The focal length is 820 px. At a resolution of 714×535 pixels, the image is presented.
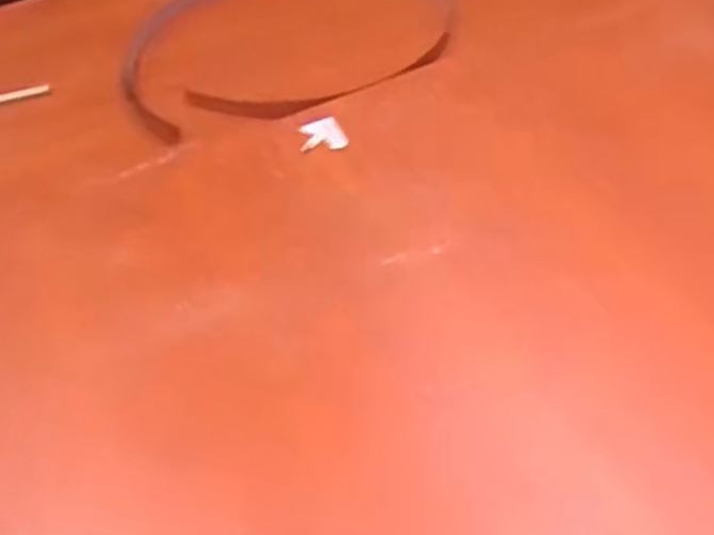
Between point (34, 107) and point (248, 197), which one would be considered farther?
point (34, 107)

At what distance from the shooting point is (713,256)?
68.5 cm

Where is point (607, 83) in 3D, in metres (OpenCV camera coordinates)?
(0.248, -0.182, 0.796)

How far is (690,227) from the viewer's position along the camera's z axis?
70.3cm

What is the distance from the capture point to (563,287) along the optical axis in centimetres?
68.4

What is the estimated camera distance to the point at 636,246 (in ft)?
2.283

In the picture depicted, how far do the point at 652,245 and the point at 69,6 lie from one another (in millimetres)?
789

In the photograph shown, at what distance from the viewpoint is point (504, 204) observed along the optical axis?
72.7cm

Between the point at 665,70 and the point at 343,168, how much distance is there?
34.1 centimetres

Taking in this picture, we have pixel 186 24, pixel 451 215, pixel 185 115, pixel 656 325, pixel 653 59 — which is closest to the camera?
pixel 656 325

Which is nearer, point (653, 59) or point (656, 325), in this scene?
point (656, 325)

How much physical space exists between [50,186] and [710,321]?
0.612 meters

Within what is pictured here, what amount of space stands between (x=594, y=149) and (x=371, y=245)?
225mm

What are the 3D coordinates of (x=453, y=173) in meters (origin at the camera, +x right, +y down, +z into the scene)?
(0.089, -0.087, 0.753)

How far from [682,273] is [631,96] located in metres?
0.204

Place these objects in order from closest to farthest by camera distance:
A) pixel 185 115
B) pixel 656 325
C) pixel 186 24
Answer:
pixel 656 325 → pixel 185 115 → pixel 186 24

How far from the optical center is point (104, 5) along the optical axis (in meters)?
1.061

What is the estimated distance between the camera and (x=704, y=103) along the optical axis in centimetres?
77.3

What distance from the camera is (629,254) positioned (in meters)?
0.693

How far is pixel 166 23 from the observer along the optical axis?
41.06 inches

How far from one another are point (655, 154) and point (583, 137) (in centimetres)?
6.7

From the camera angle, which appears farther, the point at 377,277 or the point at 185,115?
the point at 185,115

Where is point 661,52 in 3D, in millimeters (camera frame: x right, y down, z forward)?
(311, -220, 820)
